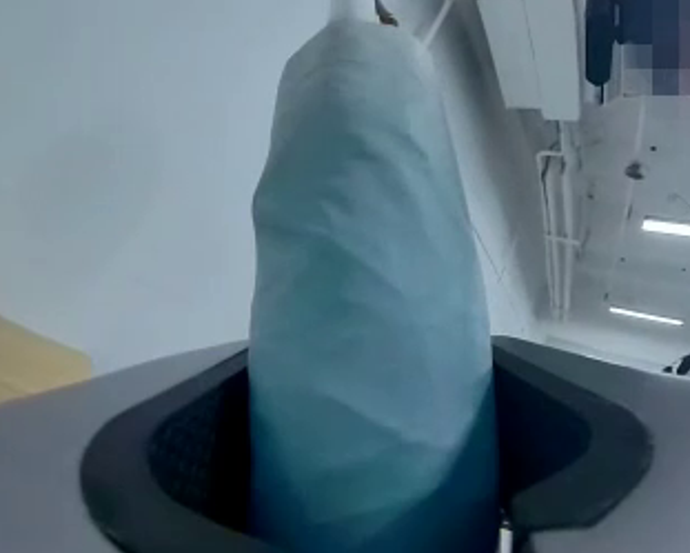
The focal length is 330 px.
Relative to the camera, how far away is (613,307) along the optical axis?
18.905 feet

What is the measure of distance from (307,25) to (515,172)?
9.808 ft

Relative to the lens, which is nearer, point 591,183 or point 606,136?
point 606,136

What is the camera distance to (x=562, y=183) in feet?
8.005

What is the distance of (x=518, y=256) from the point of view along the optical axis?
12.810 ft

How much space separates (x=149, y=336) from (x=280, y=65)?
889 millimetres

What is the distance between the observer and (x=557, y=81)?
1.585m

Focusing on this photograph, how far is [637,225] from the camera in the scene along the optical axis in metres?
3.902

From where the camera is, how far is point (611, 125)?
2626 millimetres

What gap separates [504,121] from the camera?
8.425 ft

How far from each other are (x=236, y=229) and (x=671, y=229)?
3.787 m

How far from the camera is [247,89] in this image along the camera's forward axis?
855 millimetres

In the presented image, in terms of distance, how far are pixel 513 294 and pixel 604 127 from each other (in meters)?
2.334

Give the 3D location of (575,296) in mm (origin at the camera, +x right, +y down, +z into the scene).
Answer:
(4551, 636, 6069)

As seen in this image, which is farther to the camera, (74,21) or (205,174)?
(205,174)

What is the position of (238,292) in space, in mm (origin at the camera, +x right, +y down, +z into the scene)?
(-335, 57, 1076)

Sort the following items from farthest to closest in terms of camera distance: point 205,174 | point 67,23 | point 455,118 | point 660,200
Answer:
point 660,200 > point 455,118 > point 205,174 > point 67,23

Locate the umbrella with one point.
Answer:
[369,265]
